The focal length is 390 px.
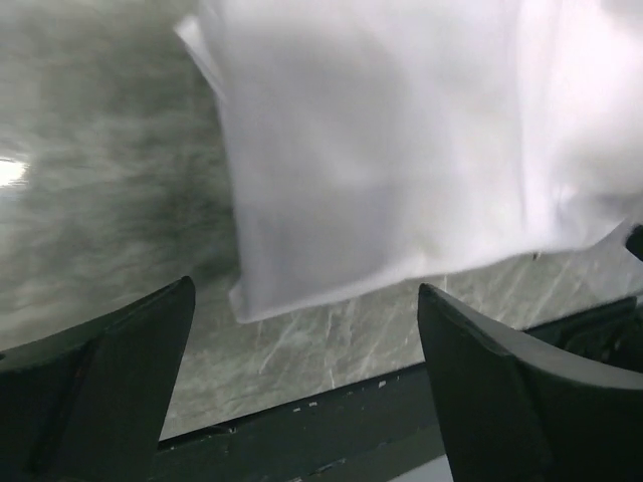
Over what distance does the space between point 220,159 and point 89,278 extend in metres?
0.072

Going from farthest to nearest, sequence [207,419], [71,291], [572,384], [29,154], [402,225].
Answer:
[207,419], [402,225], [71,291], [29,154], [572,384]

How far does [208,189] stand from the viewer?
0.164m

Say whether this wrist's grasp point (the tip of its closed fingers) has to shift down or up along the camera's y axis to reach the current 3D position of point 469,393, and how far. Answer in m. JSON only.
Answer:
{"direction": "down", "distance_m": 0.019}

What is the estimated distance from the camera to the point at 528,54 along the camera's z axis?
0.585ft

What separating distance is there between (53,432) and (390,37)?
0.169 meters

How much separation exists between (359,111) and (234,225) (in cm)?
7.4

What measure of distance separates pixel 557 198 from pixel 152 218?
0.209 meters

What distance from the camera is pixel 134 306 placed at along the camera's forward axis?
113mm

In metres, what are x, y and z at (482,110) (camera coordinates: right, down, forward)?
(0.075, -0.061, 0.181)

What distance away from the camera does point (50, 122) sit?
0.430 ft

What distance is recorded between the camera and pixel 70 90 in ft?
0.426

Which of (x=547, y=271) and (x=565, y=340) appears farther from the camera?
(x=565, y=340)

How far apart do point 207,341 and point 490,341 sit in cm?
14.5

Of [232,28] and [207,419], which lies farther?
[207,419]

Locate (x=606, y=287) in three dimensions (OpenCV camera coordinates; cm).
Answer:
(26.5, 4.1, 36.1)

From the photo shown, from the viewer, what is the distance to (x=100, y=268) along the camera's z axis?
0.158 metres

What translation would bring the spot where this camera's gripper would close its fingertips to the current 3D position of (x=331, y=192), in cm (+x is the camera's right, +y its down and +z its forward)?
(1.1, -4.1, 2.8)

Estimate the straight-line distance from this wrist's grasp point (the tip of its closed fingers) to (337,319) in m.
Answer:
0.085

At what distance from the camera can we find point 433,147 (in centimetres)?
18.2

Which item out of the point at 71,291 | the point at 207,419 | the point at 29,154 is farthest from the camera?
the point at 207,419

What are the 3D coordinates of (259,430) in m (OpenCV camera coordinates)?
(-0.036, 0.113, 0.236)

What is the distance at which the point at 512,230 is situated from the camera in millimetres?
209

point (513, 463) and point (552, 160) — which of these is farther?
point (552, 160)

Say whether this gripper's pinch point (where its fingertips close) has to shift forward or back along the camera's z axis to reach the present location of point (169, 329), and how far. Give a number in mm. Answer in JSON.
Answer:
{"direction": "back", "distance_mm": 24}

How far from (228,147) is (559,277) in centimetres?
28.6

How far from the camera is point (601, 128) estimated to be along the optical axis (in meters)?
0.205
